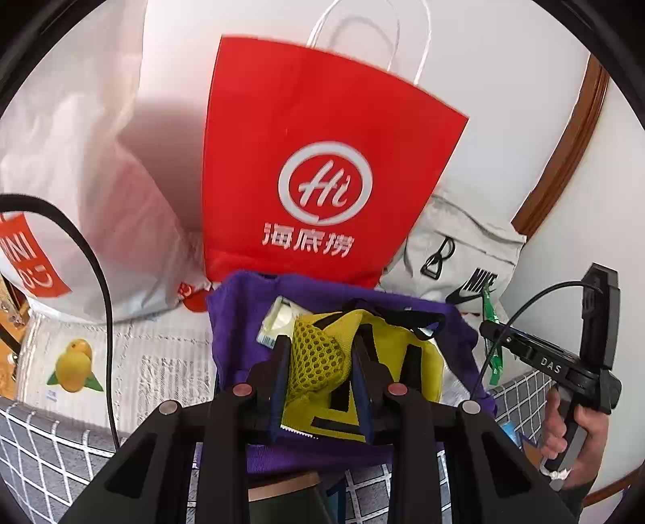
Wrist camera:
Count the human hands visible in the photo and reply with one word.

One

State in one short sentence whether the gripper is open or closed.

The gripper is open.

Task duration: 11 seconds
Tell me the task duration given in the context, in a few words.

11 seconds

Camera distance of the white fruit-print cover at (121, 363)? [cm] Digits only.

18.6

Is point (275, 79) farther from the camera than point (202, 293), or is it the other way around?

point (202, 293)

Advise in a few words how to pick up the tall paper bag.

Lift it by its white handles.

